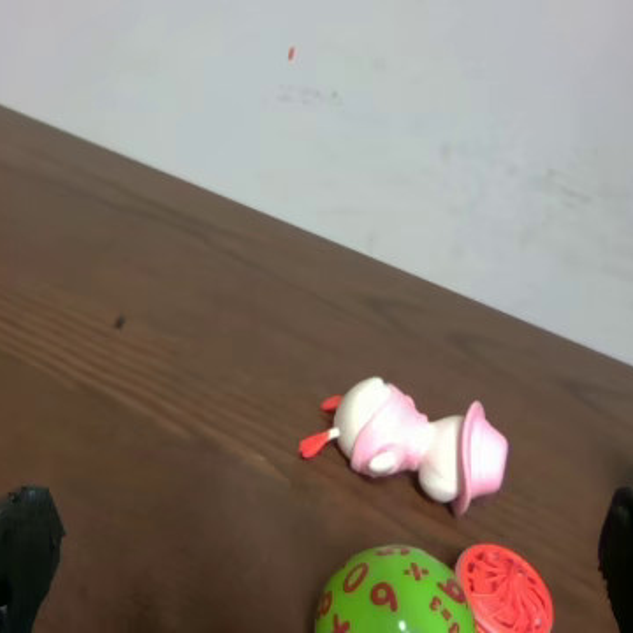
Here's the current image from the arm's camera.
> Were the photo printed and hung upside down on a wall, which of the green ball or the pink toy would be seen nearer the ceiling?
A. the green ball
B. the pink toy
A.
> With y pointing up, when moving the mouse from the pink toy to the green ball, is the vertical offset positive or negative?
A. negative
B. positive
A.
